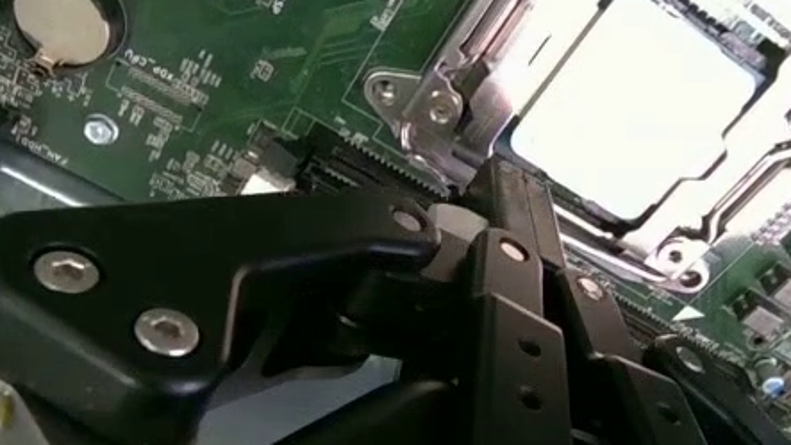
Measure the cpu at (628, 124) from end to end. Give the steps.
True size ~ 4.3 cm
Edge pixels: (580, 193), (697, 29)
Apparent size = sqrt((697 - 580)**2 + (193 - 29)**2) = 201 px
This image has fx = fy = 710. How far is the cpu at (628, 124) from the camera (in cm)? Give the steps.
Distance = focal length * true size / apparent size = 710 * 4.3 / 201 = 15.2 cm
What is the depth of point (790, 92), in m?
0.153
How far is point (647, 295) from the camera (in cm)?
19.2
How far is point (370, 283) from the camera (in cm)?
10.6
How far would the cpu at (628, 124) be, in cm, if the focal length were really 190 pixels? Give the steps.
Distance = focal length * true size / apparent size = 190 * 4.3 / 201 = 4.1 cm
